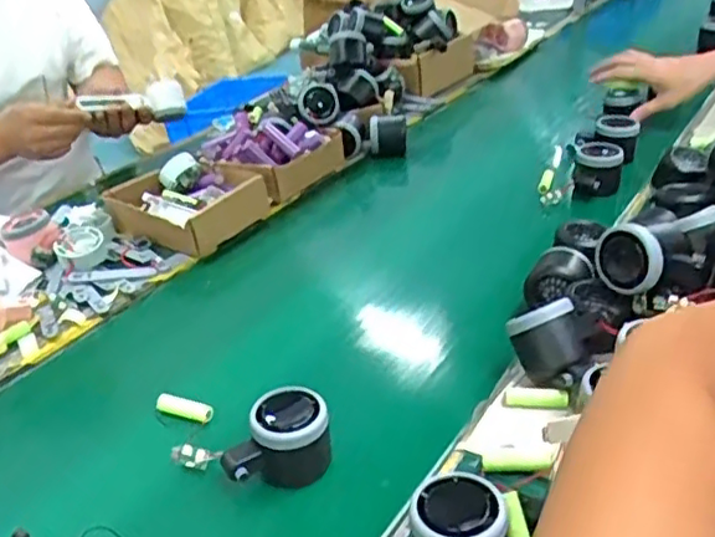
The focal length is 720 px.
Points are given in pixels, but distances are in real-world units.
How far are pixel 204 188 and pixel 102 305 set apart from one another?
0.260m

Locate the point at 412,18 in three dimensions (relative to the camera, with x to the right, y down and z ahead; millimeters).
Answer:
(117, -528, 1512)

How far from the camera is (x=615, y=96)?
1.146 meters

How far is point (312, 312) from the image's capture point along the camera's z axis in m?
1.249

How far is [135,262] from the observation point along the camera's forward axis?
0.872 m

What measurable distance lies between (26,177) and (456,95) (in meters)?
0.867

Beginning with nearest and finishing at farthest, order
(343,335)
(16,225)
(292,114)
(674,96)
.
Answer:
(16,225)
(674,96)
(292,114)
(343,335)

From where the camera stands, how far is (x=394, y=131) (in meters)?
1.123

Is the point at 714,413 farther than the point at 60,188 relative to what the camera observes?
No

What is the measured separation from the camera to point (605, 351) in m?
0.618

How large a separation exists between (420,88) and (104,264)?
84.1cm

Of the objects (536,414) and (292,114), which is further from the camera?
(292,114)

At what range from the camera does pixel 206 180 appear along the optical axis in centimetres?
100.6

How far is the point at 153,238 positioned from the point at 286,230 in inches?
9.66

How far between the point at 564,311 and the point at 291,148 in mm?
553

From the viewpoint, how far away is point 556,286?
2.216 ft

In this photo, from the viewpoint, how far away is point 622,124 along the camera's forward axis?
1.035m

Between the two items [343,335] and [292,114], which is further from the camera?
[343,335]

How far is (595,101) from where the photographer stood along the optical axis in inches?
46.10

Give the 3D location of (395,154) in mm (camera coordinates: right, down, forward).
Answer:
(62, -187, 1180)

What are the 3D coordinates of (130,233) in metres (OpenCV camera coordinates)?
(-0.294, -0.046, 0.930)

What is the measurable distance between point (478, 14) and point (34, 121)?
125.5 cm

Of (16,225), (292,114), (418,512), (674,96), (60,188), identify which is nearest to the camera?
(418,512)
